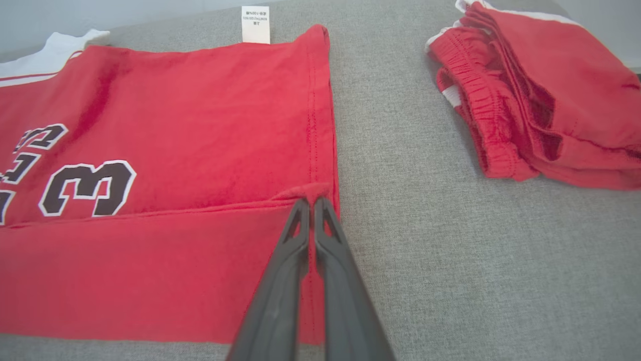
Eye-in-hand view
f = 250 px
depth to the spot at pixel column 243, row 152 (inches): 7.3
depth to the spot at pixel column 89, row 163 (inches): 7.3
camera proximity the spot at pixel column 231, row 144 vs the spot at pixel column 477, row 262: spot at pixel column 477, row 262
